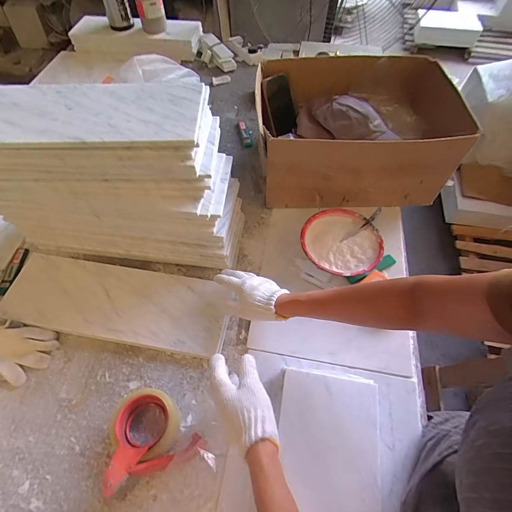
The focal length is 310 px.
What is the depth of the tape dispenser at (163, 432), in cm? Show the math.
Edge pixels: (103, 490), (205, 441)
True span ~ 17.8 cm
Span in pixels = sqrt((205 - 103)**2 + (490 - 441)**2) = 113 px
Depth = focal length * true span / span in pixels = 310 * 17.8 / 113 = 48.8 cm
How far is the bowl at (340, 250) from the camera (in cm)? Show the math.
Edge pixels: (300, 241), (384, 241)
True span ~ 17.8 cm
Span in pixels = 384 - 300 = 84 px
Depth = focal length * true span / span in pixels = 310 * 17.8 / 84 = 65.7 cm
